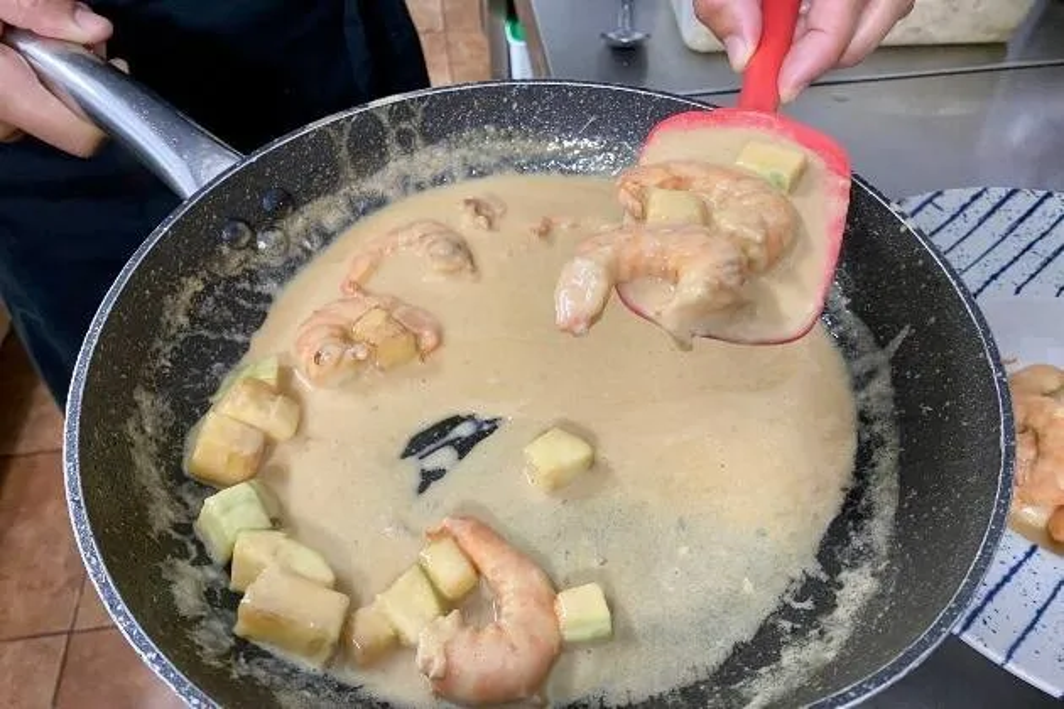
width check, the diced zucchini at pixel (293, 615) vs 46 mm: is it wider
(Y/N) N
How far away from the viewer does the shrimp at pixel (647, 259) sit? Roughly 457 mm
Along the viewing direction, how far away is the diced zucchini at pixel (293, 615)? Roughly 423 mm
